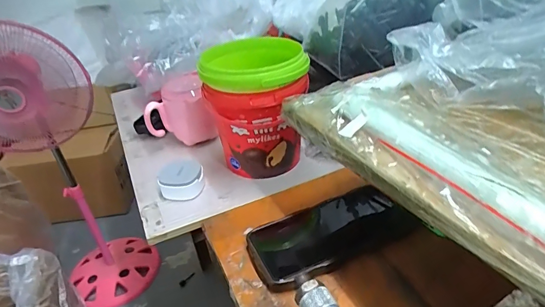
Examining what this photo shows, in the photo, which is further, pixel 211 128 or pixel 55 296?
pixel 55 296

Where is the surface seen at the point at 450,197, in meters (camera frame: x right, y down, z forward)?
(0.107, 0.027, 0.225)

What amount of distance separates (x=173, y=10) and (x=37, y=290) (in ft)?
2.07

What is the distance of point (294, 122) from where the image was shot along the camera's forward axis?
1.191 ft

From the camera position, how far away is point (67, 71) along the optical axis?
0.94m

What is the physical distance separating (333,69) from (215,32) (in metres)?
0.29

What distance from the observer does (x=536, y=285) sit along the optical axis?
178 mm

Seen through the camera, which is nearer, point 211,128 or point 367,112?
point 367,112

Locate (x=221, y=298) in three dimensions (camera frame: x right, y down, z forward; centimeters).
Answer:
(-16.1, 45.9, 118.7)

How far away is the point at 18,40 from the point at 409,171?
3.106 ft

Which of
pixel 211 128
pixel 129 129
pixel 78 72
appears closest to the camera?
pixel 211 128

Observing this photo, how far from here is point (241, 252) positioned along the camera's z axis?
1.288 feet

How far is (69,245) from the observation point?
1.47 m

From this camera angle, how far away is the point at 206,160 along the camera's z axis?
21.74 inches

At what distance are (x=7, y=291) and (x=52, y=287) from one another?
12.6 cm

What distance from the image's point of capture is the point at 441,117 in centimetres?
31.1

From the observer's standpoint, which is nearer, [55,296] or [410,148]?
[410,148]

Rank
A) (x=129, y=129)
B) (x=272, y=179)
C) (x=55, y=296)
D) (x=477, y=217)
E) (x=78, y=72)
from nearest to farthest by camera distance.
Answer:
1. (x=477, y=217)
2. (x=272, y=179)
3. (x=129, y=129)
4. (x=55, y=296)
5. (x=78, y=72)

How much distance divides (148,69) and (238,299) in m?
0.38

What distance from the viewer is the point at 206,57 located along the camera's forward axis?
0.48m

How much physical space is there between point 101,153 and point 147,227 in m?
1.15

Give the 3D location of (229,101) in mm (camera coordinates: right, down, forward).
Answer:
(-50, -60, 431)

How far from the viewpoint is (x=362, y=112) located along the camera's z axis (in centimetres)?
31.1
